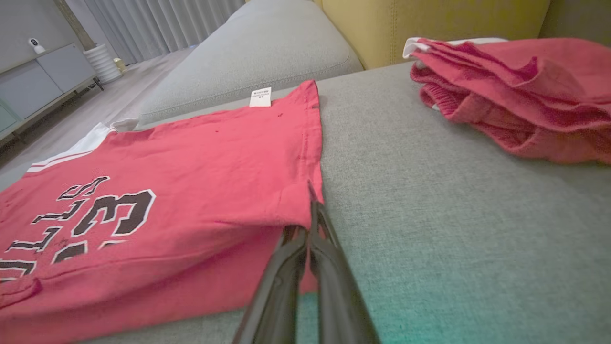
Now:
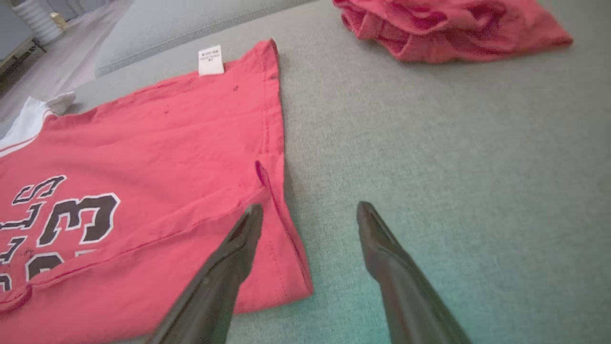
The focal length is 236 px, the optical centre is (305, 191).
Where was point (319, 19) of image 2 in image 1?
[386, 90]
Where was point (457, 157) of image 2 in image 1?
out of view
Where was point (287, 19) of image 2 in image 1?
[347, 87]
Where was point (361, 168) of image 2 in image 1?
[491, 326]
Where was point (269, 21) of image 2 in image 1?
[327, 88]
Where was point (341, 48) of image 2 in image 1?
[422, 128]
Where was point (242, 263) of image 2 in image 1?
on the gripper
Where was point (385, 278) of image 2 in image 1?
on the gripper
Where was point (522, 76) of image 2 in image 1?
out of view
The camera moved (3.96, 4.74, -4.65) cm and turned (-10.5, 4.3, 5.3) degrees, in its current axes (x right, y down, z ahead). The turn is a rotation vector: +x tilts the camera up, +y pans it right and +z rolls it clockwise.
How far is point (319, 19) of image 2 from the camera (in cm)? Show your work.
Match in image 1: (386, 90)
Lens distortion: small
Without the rotation = (386, 90) rotated by (10.5, -4.3, -5.3) degrees = (362, 30)
Shift in x = 362 - 319 = 43 px
Pixels from centre = 362 - 305 = 57 px
Depth = (focal length * move right - pixels from centre * move ahead) / shift = (236 * 3.96 - 57 * (-4.65)) / 43 = (934.56 - (-265.05)) / 43 = 1199.61 / 43 = 27.9 cm
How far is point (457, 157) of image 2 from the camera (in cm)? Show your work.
Match in image 1: out of view, so can't triangulate
Estimated depth ~ 15.2 cm
